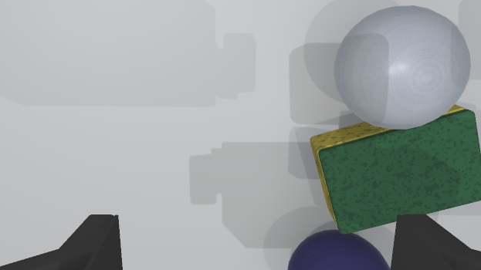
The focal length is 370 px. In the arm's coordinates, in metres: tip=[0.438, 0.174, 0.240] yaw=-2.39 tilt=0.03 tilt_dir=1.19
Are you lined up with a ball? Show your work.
Ball: pixel (401, 67)
Spot straight below the gripper: (242, 119)
Gap right in the image ≈ 0.073 m
Gap up in the image ≈ 0.043 m
Image right, in the arm's axes = (cos(yaw), sin(yaw)) = (cos(-2.39), sin(-2.39)) = (-0.731, -0.683)
Image up, in the arm's axes = (-sin(yaw), cos(yaw)) = (0.683, -0.731)
Move = gap right × image right + gap up × image up = 0.073 × (-0.731, -0.683) + 0.043 × (0.683, -0.731) = (-0.024, -0.081) m
Target = tip + move = (0.438, 0.174) + (-0.024, -0.081) = (0.414, 0.093) m
Length of the move = √((-0.024)² + (-0.081)²) = 0.084 m
Lined up (within 0.02 m)? 0.084 ≥ 0.02, so no
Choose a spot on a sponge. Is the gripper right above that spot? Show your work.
Sponge: pixel (399, 170)
Spot straight below the gripper: (242, 119)
Gap right in the image ≈ 0.093 m
Gap up in the image ≈ -0.022 m
Image right, in the arm's axes = (cos(yaw), sin(yaw)) = (cos(-2.39), sin(-2.39)) = (-0.731, -0.683)
Image up, in the arm's axes = (-sin(yaw), cos(yaw)) = (0.683, -0.731)
Move = gap right × image right + gap up × image up = 0.093 × (-0.731, -0.683) + (-0.022) × (0.683, -0.731) = (-0.083, -0.047) m
Target = tip + move = (0.438, 0.174) + (-0.083, -0.047) = (0.355, 0.127) m
Length of the move = √((-0.083)² + (-0.047)²) = 0.095 m
Lined up (within 0.02 m)? 0.095 ≥ 0.02, so no
